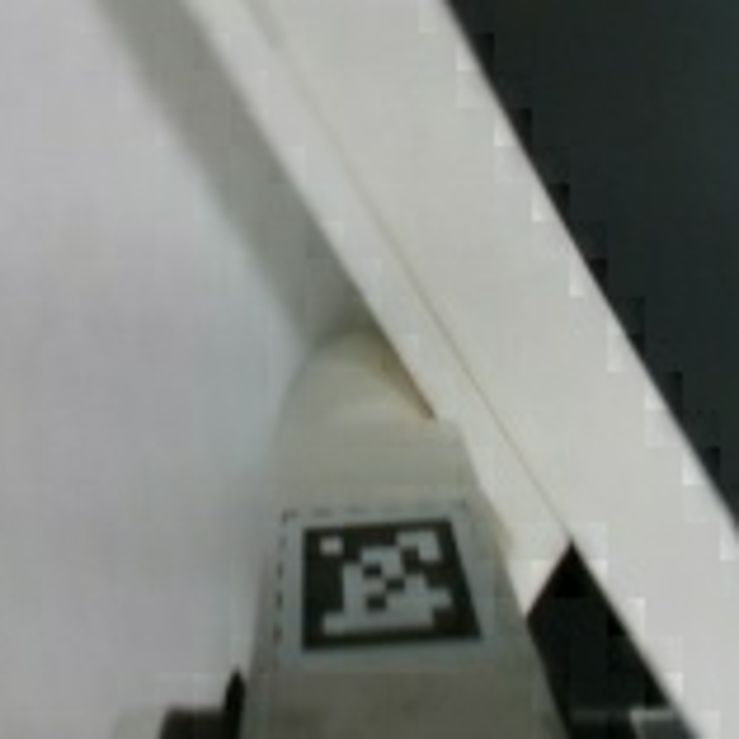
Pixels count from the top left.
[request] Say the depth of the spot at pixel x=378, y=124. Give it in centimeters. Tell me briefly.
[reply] Roughly 11.6 centimetres from the viewpoint.
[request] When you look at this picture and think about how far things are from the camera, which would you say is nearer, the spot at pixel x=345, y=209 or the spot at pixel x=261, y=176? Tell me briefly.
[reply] the spot at pixel x=345, y=209
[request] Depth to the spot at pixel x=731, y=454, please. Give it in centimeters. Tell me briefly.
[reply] I'd say 16.5 centimetres.
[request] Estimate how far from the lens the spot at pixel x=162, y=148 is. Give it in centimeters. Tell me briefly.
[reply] Roughly 14.2 centimetres from the viewpoint.
